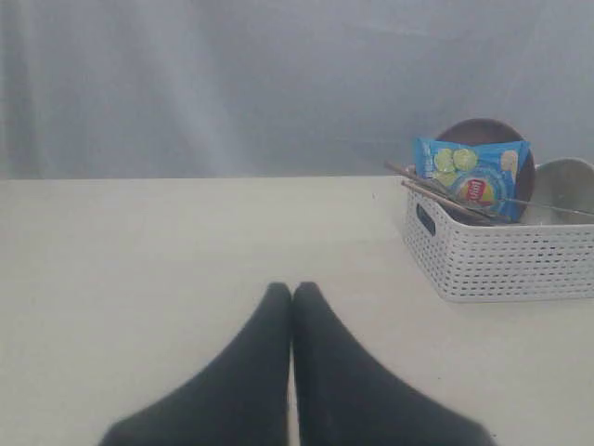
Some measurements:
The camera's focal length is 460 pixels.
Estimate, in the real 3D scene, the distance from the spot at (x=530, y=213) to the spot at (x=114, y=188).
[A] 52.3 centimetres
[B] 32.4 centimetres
A
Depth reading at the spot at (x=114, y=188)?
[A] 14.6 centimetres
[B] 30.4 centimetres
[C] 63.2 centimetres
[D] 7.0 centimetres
C
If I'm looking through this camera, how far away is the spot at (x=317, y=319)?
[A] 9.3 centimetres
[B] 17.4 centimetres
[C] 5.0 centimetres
A
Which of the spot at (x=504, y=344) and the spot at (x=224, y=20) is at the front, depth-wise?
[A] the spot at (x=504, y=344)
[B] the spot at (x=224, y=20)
A
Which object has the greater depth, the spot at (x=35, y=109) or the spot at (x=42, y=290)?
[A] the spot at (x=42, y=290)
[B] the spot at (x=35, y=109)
B
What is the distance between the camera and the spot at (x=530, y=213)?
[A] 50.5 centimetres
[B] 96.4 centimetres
A
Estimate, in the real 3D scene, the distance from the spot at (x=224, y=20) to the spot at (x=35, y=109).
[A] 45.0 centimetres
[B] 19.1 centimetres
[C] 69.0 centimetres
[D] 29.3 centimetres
D
